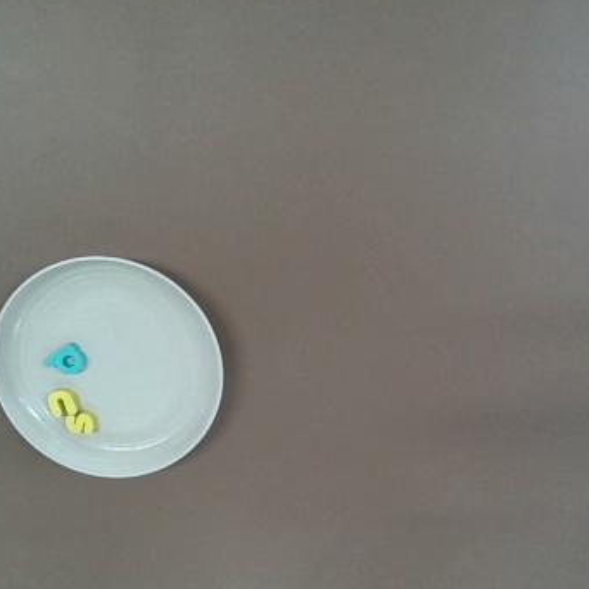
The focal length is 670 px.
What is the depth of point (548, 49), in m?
0.523
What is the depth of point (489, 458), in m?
0.626
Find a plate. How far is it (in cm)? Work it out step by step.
Pixel: (99, 329)
Opposite edges: (106, 258), (106, 475)
Size in the image = 475 − 258 = 217 px
Actual size ≈ 19.5 cm
Depth = focal length × actual size / size in the image = 670 × 19.5 / 217 = 60.2 cm
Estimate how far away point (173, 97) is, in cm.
52.9
